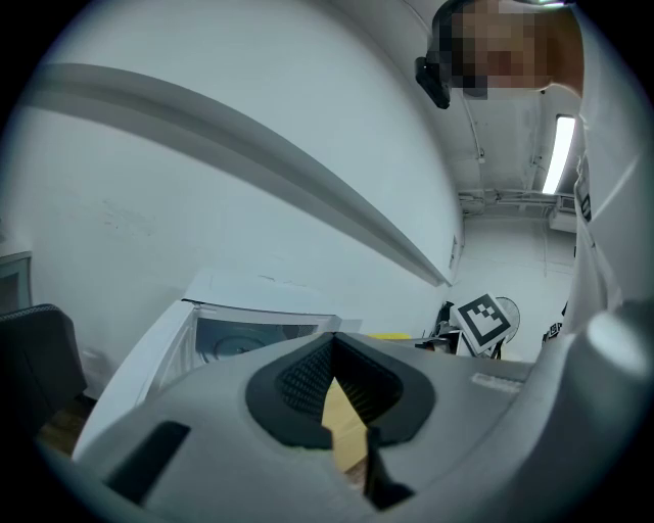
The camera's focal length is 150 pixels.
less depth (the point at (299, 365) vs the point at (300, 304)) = point at (299, 365)
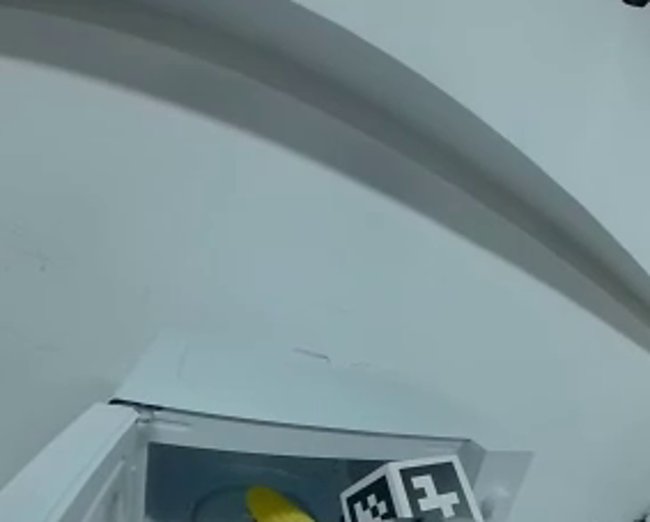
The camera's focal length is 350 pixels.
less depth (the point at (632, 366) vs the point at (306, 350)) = point at (306, 350)
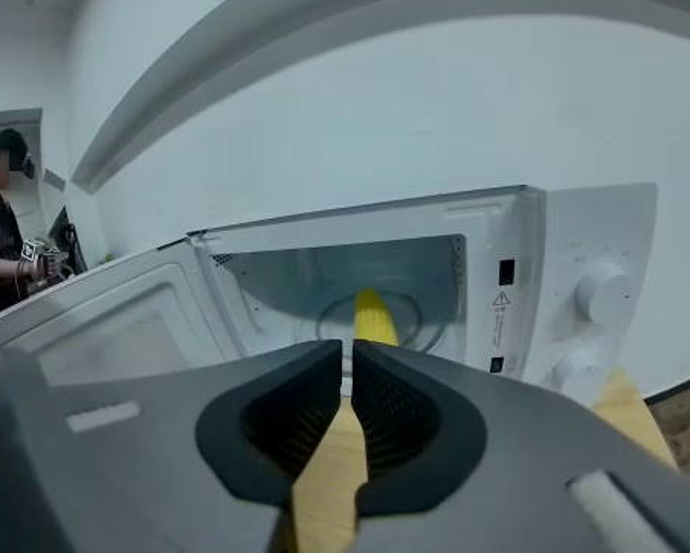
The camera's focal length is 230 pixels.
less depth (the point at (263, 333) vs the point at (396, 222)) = point at (396, 222)
